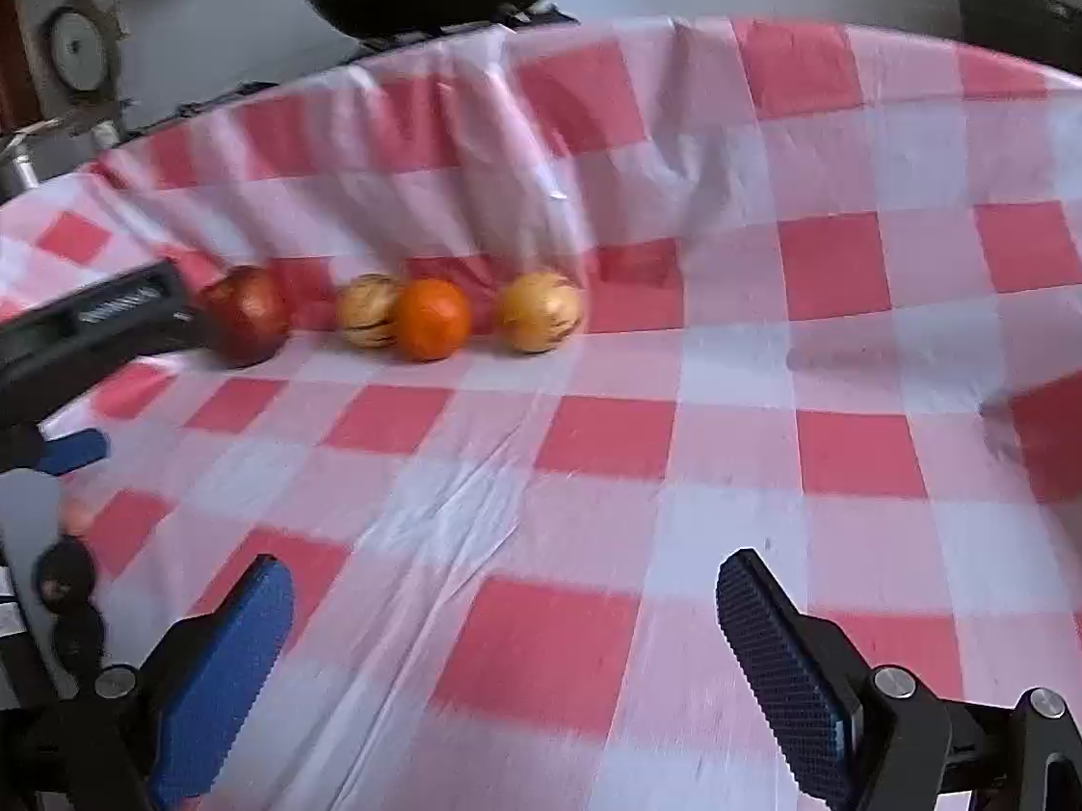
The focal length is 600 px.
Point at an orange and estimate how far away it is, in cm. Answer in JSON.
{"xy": [433, 318], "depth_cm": 31.0}
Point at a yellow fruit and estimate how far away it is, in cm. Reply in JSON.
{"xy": [540, 304], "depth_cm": 30.1}
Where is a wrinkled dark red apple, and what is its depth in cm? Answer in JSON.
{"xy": [245, 309], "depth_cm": 34.3}
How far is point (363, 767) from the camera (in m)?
0.149
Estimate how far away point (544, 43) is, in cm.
25.3
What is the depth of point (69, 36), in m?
0.807
